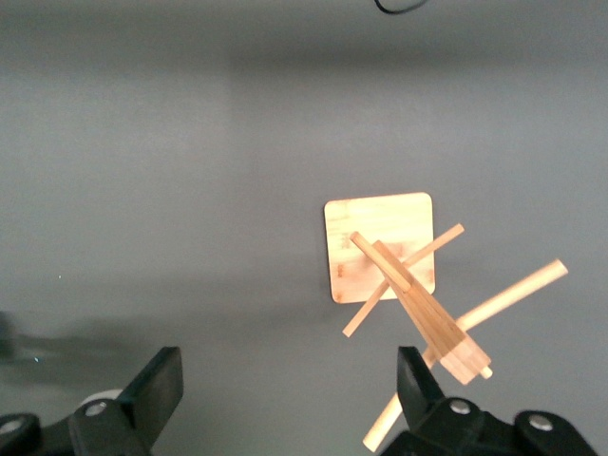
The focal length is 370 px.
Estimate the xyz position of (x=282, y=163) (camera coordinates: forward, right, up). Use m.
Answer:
(0.556, -0.037, 0.099)

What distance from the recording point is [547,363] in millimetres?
599

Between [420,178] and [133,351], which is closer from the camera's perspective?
[420,178]

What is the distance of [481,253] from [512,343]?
16.3cm

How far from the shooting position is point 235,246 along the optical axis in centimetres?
57.5

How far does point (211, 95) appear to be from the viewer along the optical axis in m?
0.54

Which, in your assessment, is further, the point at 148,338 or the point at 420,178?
the point at 148,338

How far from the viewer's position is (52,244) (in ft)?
1.90

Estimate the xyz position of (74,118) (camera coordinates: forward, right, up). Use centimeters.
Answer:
(55.0, -35.1, 16.8)

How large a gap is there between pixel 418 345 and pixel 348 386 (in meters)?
0.13

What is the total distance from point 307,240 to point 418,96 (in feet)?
0.89

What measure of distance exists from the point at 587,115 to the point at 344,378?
55.1 cm

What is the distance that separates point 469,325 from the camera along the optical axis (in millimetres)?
261

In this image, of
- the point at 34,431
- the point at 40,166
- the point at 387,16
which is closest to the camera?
the point at 34,431

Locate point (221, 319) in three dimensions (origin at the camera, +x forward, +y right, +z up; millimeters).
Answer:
(593, -137, -146)

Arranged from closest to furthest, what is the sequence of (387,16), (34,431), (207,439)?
1. (34,431)
2. (387,16)
3. (207,439)

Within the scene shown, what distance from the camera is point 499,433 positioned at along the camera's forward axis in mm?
100

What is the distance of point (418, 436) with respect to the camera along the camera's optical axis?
8.7 cm

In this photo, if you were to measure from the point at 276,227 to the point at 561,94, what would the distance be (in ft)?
1.53

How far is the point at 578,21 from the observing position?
522 millimetres

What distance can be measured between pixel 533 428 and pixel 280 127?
50.7 centimetres

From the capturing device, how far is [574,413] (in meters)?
0.61

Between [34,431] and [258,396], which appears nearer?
[34,431]
